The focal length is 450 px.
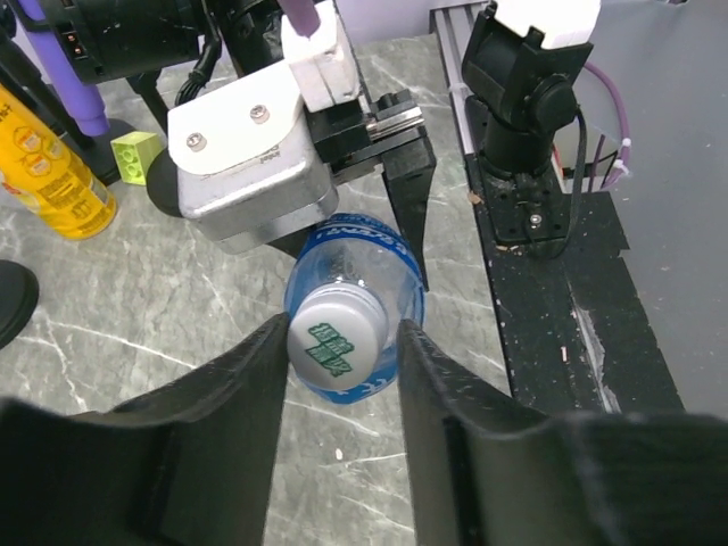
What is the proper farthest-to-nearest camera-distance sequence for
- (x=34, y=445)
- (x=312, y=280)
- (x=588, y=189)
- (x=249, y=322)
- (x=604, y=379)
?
(x=588, y=189) → (x=249, y=322) → (x=604, y=379) → (x=312, y=280) → (x=34, y=445)

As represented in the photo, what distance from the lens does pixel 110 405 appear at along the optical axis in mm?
372

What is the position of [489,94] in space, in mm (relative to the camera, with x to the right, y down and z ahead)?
(101, -144, 352)

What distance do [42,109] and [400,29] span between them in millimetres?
457

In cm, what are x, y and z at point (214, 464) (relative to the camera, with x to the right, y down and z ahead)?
(-2.3, 3.0, 7.0)

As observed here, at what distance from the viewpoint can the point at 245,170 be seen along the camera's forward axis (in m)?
0.12

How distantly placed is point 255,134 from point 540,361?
0.988 feet

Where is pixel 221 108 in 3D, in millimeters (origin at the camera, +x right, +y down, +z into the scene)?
(-41, -49, 129)

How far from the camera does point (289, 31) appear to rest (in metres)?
0.11

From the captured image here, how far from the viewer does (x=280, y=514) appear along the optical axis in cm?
31.5

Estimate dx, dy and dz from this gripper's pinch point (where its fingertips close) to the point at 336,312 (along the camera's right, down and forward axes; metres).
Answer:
(-0.002, -0.007, -0.017)

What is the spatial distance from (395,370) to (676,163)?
416 mm

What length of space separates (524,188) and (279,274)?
0.24m

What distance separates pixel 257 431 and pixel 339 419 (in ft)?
0.85

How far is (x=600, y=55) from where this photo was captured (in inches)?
20.41

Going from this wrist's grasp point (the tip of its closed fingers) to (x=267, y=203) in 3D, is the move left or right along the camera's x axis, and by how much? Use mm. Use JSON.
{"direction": "left", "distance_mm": 20}

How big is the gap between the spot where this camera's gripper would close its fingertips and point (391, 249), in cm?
3.5

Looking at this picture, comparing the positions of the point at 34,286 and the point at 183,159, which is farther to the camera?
the point at 34,286

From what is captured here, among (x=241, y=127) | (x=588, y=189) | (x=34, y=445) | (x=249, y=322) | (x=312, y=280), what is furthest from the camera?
(x=588, y=189)

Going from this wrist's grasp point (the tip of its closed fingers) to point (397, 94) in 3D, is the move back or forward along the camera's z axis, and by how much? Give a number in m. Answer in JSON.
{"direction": "forward", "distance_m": 0.032}

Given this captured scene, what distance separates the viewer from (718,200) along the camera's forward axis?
40.0 centimetres

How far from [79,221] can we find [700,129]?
63.5 cm

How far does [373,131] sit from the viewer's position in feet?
0.58

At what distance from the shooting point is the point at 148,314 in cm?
41.3

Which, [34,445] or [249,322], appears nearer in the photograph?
[34,445]

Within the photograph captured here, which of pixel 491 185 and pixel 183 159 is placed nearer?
pixel 183 159

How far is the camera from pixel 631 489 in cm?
3.1
